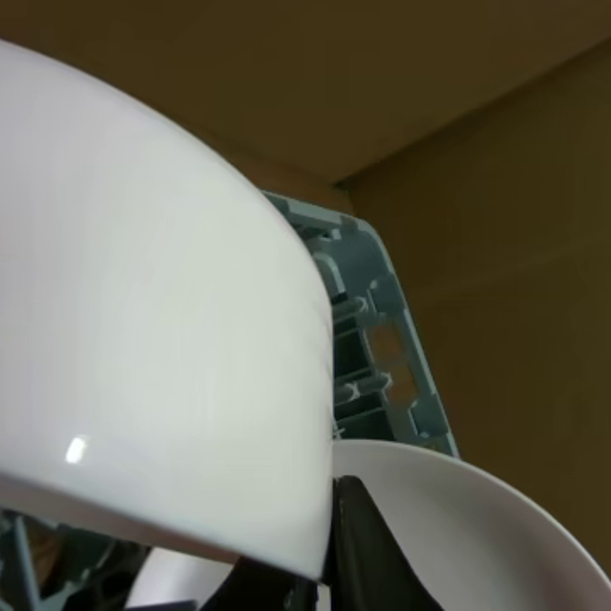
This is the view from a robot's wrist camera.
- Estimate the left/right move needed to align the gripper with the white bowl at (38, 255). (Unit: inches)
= left by 1.3
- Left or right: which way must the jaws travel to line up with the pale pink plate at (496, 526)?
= right
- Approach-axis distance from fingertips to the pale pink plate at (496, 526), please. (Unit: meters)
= 0.066
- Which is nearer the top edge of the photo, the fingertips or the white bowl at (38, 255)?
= the white bowl at (38, 255)
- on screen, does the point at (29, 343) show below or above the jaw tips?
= above
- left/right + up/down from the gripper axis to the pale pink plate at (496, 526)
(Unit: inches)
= right by 2.3; down by 2.9
